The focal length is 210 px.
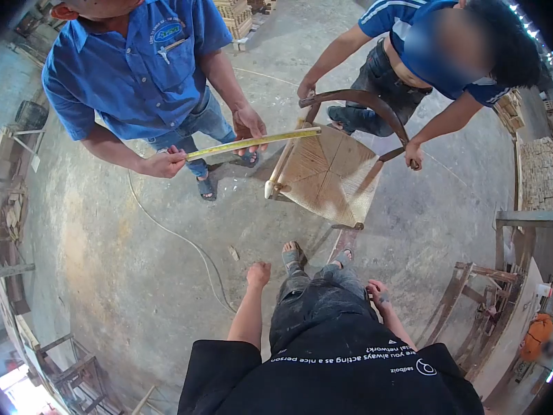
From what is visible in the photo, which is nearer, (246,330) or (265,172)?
(246,330)

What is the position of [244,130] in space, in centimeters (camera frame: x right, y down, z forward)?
(-9.0, -21.9, 56.9)

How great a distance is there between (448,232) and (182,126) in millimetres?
2191

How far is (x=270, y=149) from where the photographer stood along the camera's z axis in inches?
55.69

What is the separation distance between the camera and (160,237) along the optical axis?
1.457m

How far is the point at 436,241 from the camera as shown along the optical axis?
148.9cm

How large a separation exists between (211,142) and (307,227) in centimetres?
89.7

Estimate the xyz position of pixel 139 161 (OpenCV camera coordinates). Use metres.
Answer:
(-0.353, -0.126, 0.459)

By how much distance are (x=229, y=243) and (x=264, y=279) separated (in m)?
0.829

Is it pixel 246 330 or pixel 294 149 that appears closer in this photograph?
pixel 246 330

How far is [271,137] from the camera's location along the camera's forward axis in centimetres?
54.3

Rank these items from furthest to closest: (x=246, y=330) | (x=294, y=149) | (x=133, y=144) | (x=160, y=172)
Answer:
(x=133, y=144) > (x=294, y=149) > (x=160, y=172) > (x=246, y=330)

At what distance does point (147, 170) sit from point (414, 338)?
234.7cm

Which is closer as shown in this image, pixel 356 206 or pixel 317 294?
pixel 317 294

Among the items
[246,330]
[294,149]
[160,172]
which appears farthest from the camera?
[294,149]

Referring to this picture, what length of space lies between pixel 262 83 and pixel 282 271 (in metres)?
1.432

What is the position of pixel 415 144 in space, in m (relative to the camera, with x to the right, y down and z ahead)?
(0.525, -0.243, 0.648)

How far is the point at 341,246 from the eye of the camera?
1445 millimetres

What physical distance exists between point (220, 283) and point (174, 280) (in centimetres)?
38.7

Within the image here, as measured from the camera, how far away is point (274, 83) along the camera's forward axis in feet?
4.867

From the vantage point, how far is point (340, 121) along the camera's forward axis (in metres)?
1.286

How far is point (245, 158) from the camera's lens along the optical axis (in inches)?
54.48

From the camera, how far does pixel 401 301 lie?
144.1cm
